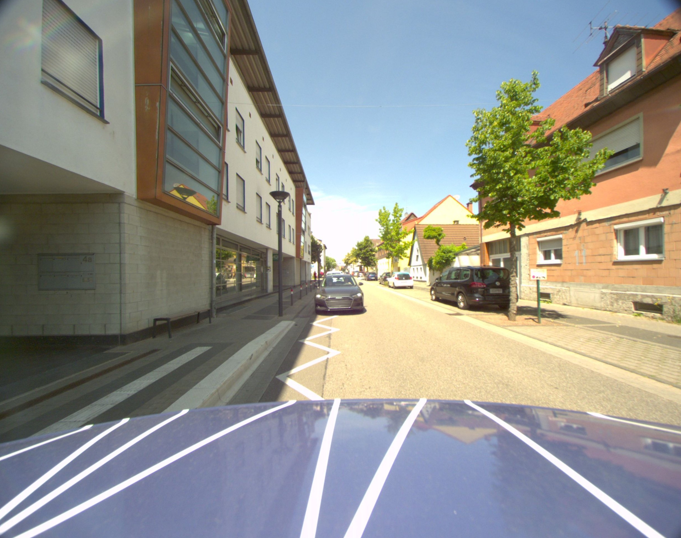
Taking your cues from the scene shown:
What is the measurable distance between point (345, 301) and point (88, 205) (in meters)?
6.72

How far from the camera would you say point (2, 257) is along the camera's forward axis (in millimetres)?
4839

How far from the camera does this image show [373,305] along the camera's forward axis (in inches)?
457

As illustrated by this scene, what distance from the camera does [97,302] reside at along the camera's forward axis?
4.85m

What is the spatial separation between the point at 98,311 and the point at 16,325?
1.64 meters

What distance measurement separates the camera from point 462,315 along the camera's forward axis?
9.04 meters

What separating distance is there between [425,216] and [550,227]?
84.6 ft

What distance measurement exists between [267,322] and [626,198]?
1225 centimetres

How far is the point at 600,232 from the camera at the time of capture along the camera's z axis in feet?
29.6

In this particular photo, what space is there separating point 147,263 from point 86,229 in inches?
44.9

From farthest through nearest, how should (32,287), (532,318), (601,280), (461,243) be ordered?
(461,243)
(601,280)
(532,318)
(32,287)

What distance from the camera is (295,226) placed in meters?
25.1

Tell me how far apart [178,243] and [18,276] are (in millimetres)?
2804

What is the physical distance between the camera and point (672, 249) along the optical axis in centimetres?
713

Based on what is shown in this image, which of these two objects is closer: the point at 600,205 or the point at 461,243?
the point at 600,205

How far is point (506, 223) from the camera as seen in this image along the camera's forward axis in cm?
758

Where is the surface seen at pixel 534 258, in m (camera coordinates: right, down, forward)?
(9.06, -0.46, 11.95)

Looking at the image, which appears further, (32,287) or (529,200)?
(529,200)

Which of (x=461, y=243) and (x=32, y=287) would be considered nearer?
(x=32, y=287)

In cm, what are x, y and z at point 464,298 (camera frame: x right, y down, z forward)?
(471, 112, 966)

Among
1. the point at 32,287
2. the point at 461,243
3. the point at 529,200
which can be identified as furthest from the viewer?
the point at 461,243

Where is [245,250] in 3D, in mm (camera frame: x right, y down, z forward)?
(-6133, -1205, 16278)

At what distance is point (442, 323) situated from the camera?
777 cm
